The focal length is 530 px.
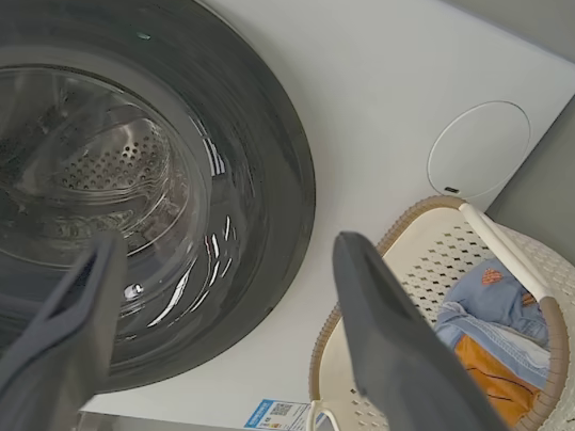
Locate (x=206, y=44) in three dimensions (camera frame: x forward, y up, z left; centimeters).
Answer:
(35.9, 12.0, 5.6)

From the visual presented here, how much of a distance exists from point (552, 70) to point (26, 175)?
0.493 meters

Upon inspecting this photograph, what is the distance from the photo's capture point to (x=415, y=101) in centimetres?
48.0

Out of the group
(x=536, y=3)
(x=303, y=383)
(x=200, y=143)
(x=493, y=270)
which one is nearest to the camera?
(x=200, y=143)

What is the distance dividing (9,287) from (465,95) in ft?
1.583

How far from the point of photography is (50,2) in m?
0.315

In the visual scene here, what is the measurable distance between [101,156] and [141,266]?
0.422ft

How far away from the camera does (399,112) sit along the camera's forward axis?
0.482 metres

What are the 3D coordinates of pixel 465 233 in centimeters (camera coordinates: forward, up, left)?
(52.6, -1.5, -16.4)

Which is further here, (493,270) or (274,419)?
(274,419)

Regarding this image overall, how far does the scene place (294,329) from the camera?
623mm

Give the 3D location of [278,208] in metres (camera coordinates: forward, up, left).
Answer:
(0.467, 0.006, 0.008)

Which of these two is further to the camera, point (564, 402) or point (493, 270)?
point (493, 270)

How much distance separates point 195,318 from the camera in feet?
1.762

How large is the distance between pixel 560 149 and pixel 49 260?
524mm

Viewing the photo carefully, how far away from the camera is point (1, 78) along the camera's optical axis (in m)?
0.377

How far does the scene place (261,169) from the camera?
1.438ft

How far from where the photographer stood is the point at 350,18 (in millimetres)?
417

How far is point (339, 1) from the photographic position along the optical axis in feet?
1.330

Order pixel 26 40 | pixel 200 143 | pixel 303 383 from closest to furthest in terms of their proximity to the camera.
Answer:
pixel 26 40 → pixel 200 143 → pixel 303 383

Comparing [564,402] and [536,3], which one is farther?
[536,3]

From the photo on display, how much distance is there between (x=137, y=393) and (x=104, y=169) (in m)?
0.285

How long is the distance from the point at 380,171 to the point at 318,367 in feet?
0.745
